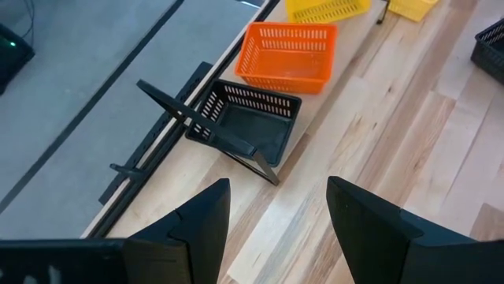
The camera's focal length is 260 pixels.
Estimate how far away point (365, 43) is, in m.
0.51
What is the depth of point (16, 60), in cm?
202.5
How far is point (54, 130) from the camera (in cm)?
176.7
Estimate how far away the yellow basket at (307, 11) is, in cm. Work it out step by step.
Actual span ≈ 15.0 cm
Opposite edges: (287, 11), (366, 11)
Span in the image = 366 - 287 = 79 px
Distance from the camera = focal length * actual span / span in the image = 260 * 15.0 / 79 = 49.4 cm
